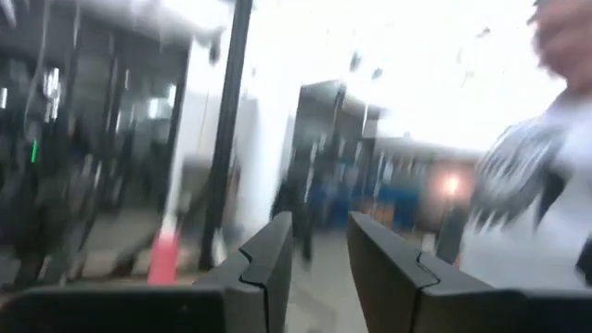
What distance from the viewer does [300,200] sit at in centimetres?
410.4

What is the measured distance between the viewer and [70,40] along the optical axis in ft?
10.51

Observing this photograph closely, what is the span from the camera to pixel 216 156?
78.9 centimetres

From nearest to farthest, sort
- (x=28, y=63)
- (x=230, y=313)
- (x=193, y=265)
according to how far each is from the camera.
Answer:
1. (x=230, y=313)
2. (x=193, y=265)
3. (x=28, y=63)

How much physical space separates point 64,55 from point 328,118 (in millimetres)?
3111

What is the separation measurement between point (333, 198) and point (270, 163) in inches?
42.02

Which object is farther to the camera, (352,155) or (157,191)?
(352,155)

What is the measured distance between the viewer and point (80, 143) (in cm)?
322.1

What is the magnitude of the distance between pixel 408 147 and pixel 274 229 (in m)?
4.51

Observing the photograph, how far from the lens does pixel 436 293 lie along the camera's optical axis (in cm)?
5.5

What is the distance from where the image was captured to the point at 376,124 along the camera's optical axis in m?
4.12

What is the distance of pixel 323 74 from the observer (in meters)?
3.75

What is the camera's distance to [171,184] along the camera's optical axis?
3.56 meters

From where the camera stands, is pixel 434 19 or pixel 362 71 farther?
pixel 362 71

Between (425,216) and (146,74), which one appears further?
(425,216)

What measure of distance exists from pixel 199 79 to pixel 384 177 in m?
2.85

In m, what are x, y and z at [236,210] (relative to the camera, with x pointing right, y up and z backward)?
(-0.750, -0.548, -3.779)

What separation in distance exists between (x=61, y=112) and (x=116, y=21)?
117.0 cm

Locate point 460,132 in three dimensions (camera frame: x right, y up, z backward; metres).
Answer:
(2.073, 0.432, -3.752)

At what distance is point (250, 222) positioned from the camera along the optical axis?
3.83 meters

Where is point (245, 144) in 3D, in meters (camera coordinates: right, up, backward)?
(-0.639, 0.281, -3.821)

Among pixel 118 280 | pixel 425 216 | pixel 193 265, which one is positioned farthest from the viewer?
pixel 425 216

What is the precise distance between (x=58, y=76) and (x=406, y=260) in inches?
161.89
